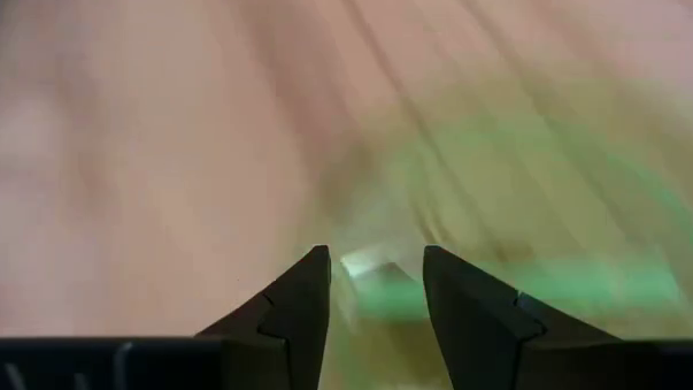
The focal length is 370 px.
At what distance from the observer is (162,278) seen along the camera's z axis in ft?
0.568

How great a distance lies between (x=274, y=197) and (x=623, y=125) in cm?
13.1

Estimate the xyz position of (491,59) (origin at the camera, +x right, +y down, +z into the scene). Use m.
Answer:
(0.055, -0.051, 0.141)

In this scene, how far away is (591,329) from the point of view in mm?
62

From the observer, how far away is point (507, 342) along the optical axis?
63 millimetres

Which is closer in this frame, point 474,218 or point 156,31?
point 474,218

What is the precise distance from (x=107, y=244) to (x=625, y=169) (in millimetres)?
226

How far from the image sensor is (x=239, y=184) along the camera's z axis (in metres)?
0.168

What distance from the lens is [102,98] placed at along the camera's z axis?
21.1cm

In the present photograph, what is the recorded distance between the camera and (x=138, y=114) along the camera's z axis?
0.199 metres

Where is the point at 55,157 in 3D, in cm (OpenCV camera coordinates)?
(-16.9, -2.2, 21.6)

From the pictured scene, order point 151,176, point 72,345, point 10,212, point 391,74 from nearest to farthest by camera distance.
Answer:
point 72,345 → point 391,74 → point 151,176 → point 10,212

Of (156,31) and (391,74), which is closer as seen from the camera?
(391,74)

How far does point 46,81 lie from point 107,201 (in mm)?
105

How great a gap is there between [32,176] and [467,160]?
0.244 meters

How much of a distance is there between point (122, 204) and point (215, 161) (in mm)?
59

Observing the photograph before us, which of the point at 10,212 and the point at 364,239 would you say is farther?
the point at 10,212

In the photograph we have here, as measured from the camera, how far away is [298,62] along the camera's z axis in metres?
0.170

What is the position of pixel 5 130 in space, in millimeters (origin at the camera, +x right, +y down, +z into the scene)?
(-219, -41, 238)

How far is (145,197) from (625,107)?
0.206 metres

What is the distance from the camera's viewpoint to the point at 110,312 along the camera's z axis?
7.07 inches

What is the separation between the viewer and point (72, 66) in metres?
0.226

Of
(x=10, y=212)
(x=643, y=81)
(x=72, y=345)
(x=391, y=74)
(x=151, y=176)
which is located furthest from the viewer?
(x=10, y=212)
